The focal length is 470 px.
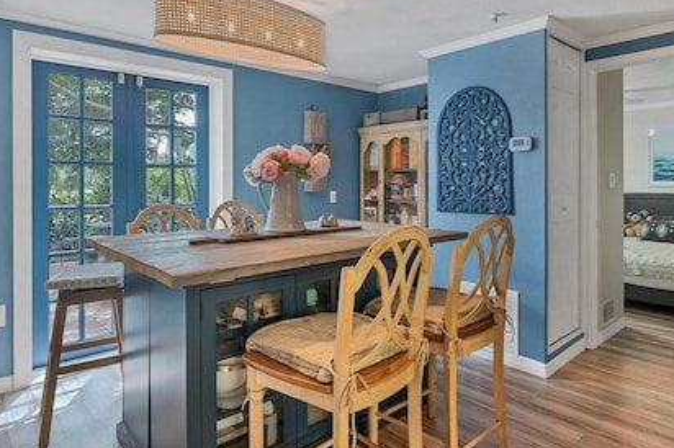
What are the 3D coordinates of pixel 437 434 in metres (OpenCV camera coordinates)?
(0.49, 1.00, 2.27)

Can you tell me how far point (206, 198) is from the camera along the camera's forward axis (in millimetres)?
3822

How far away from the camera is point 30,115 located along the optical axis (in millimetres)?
2850

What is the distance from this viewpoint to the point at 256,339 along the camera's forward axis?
1655mm

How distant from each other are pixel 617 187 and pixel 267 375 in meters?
3.33

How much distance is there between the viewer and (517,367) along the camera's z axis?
3.04 meters

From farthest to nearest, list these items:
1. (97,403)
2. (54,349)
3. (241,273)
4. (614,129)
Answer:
1. (614,129)
2. (97,403)
3. (54,349)
4. (241,273)

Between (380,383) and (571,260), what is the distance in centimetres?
223

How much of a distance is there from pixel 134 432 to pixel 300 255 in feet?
3.87

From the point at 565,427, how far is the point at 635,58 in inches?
93.2

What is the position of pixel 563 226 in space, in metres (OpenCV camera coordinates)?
(1.52, 0.01, 3.06)

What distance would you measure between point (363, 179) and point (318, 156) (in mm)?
2538

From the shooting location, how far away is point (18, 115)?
111 inches

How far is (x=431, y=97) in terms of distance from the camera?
3485mm

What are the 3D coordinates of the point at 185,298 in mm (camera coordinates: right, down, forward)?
(-506, 247, 1625)

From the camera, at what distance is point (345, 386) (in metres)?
1.42

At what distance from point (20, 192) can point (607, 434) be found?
11.2 feet

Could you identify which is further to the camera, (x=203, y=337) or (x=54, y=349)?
(x=54, y=349)

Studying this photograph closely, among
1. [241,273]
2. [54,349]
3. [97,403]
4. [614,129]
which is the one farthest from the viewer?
[614,129]

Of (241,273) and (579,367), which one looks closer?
(241,273)

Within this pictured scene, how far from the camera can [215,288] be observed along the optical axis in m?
1.68

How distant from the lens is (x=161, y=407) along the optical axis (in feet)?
6.09

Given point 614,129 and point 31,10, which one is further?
point 614,129
